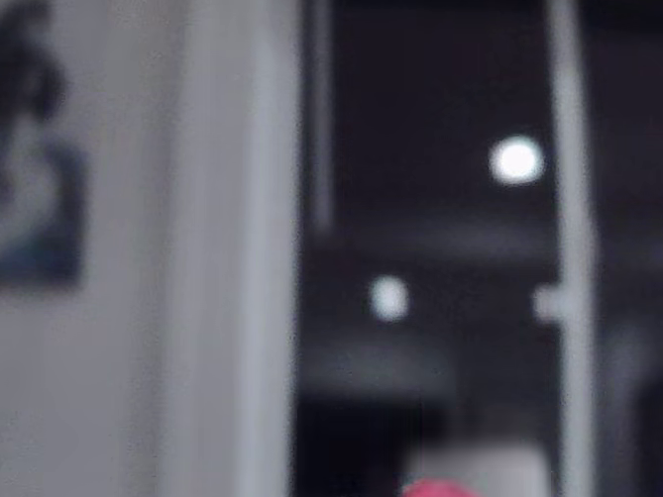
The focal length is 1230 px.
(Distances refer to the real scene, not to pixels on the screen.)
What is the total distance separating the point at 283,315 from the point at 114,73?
156mm

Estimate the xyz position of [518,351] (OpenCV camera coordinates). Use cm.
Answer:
(10.0, 5.5, 64.6)

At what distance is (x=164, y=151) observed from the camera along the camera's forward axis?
2.058ft

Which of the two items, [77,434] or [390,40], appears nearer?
[77,434]

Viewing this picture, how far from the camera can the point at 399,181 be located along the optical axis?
0.653 m

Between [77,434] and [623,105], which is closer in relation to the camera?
[77,434]

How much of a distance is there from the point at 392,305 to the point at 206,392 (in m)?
0.109

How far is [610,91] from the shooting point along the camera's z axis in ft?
2.250

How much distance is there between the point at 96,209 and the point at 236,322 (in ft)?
0.301

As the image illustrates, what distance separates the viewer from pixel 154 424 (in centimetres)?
59.6

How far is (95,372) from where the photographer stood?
59.8cm

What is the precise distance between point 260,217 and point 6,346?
0.144 metres

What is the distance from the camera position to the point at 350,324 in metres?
0.633

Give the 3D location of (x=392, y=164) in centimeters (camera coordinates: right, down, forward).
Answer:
(3.3, -4.5, 65.4)

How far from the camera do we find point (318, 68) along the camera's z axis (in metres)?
0.656

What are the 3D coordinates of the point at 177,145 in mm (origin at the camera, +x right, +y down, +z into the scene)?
(-79, -54, 629)

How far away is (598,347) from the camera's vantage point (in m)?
0.653

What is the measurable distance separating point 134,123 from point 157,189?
38mm

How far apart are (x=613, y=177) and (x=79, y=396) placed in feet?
1.035

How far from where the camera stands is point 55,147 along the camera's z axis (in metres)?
0.619
